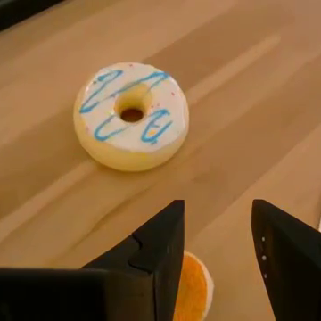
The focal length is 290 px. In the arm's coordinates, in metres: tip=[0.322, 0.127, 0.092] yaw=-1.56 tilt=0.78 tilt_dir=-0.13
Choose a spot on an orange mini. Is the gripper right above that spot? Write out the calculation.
Orange mini: at (194, 287)
Where the gripper would land: (178, 248)
Offset right in the picture ≈ 0.008 m
Offset up in the picture ≈ -0.024 m
Picture right, in the arm's axes = (cos(yaw), sin(yaw)) = (cos(-1.56), sin(-1.56)) = (0.011, -1.000)
Picture up, in the arm's axes = (-sin(yaw), cos(yaw)) = (1.000, 0.011)
Move = offset right × picture right + offset up × picture up = 0.008 × (0.011, -1.000) + (-0.024) × (1.000, 0.011) = (-0.024, -0.008) m
Goal = tip + move = (0.322, 0.127) + (-0.024, -0.008) = (0.298, 0.119) m
Length of the move = √((-0.024)² + (-0.008)²) = 0.025 m
Lined up (within 0.02 m)? 0.025 ≥ 0.02, so no
